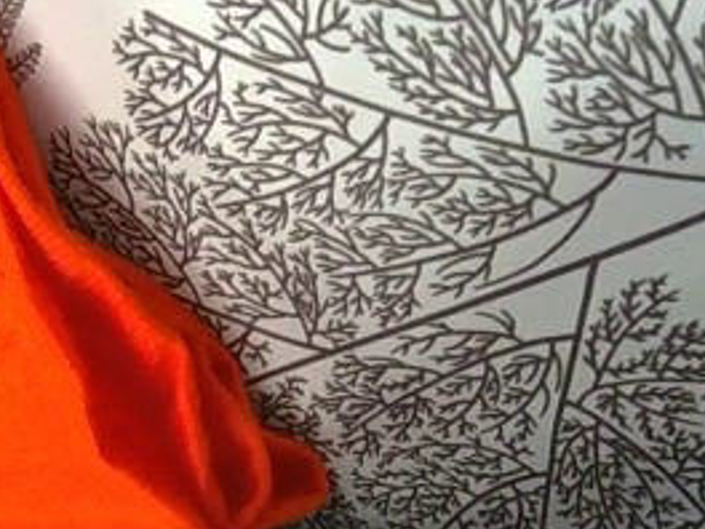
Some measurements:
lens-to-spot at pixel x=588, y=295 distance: 11 cm
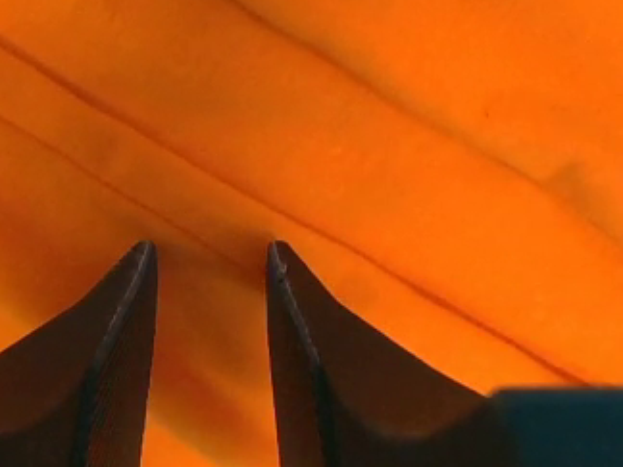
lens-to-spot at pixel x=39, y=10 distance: 13 cm
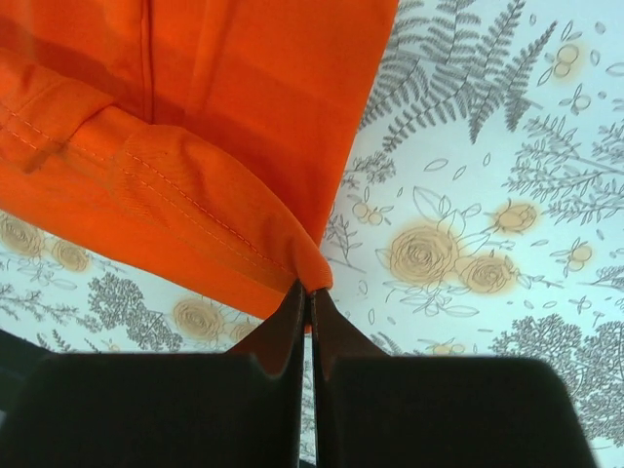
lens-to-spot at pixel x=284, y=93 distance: 20 cm
